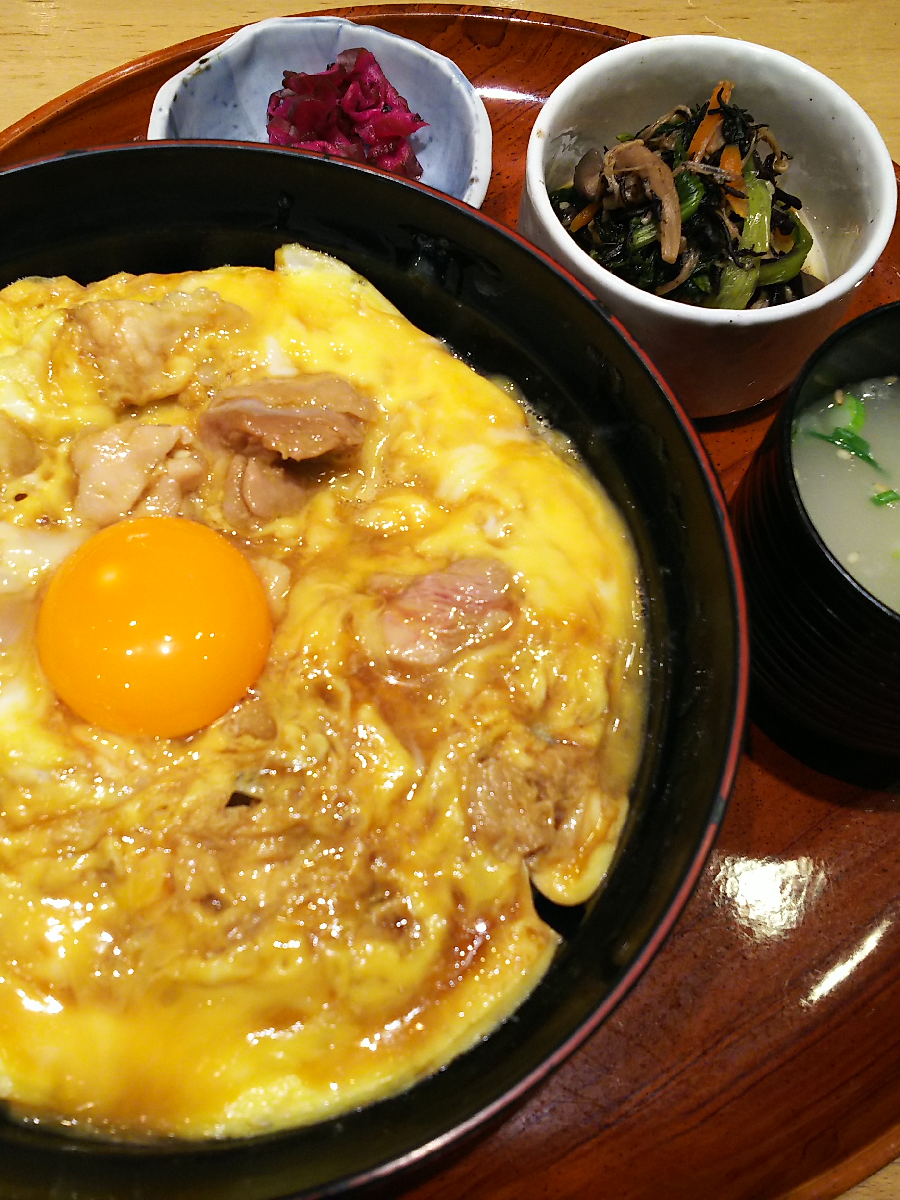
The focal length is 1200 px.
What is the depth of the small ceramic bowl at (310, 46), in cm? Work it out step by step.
Edges: (158, 91), (489, 160)
Actual size: about 8.7 cm
Size in pixels = sqrt((489 - 158)^2 + (160 - 91)^2) = 338 px
Depth = focal length * actual size / size in pixels = 1200 * 8.7 / 338 = 30.9 cm
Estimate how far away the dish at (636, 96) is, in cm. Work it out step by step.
Edges: (586, 63), (835, 328)
Actual size: about 9.0 cm
Size in pixels = sqrt((835 - 586)^2 + (328 - 63)^2) = 364 px
Depth = focal length * actual size / size in pixels = 1200 * 9.0 / 364 = 29.7 cm
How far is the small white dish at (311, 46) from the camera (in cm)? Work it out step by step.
Edges: (159, 89), (490, 158)
Actual size: about 8.7 cm
Size in pixels = sqrt((490 - 159)^2 + (158 - 89)^2) = 338 px
Depth = focal length * actual size / size in pixels = 1200 * 8.7 / 338 = 30.9 cm
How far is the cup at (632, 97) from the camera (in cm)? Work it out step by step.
Edges: (575, 70), (826, 338)
Actual size: about 9.1 cm
Size in pixels = sqrt((826 - 575)^2 + (338 - 70)^2) = 367 px
Depth = focal length * actual size / size in pixels = 1200 * 9.1 / 367 = 29.8 cm
